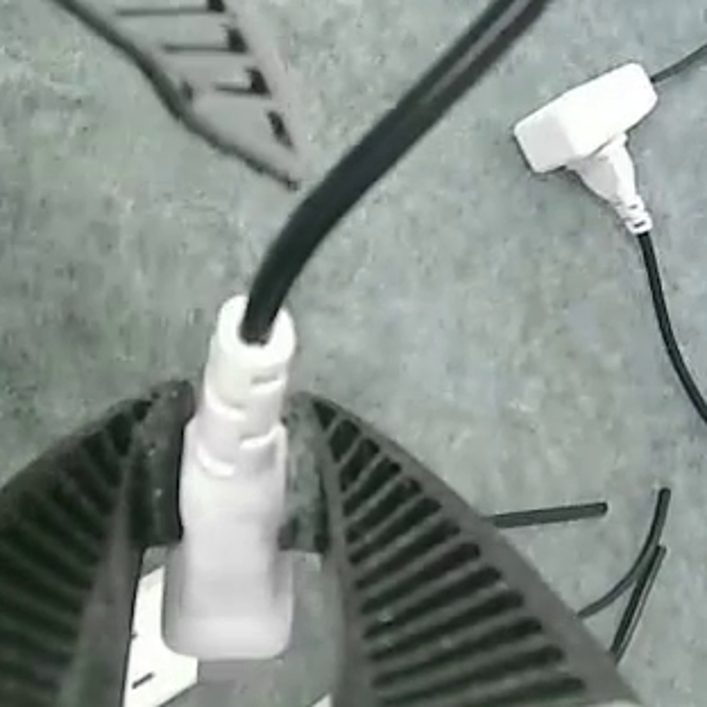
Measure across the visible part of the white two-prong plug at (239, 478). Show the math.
Actual size ≈ 1.1 cm
Opposite edges: (180, 476), (286, 481)
Apparent size = √((286 - 180)² + (481 - 476)²) = 106 px
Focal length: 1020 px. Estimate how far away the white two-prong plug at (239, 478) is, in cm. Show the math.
Distance = focal length × actual size / apparent size = 1020 × 1.1 / 106 = 10.6 cm
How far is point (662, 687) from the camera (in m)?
0.363
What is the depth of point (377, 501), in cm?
10.6
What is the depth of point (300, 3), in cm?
35.7
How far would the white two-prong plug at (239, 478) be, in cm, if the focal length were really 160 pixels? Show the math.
Distance = focal length × actual size / apparent size = 160 × 1.1 / 106 = 1.7 cm
